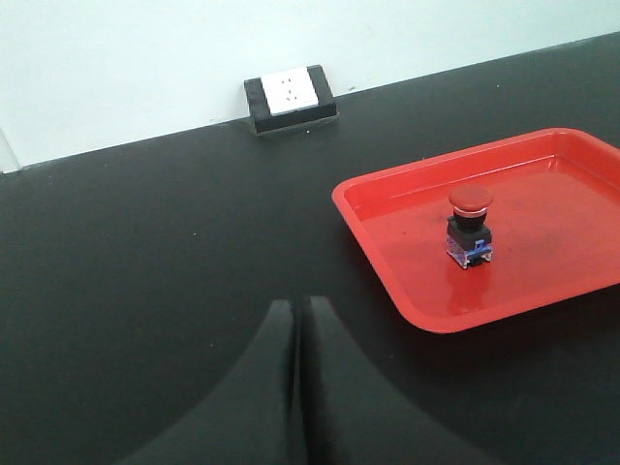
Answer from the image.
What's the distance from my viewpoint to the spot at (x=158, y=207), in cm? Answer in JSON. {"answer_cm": 66.5}
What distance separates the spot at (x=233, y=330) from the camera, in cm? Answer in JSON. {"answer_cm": 45.1}
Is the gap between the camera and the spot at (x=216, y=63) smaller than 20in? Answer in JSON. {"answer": false}
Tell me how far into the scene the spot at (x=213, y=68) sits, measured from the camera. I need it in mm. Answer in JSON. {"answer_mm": 841}
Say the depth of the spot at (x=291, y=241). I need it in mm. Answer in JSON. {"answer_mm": 551}
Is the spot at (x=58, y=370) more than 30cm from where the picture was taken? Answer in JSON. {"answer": true}
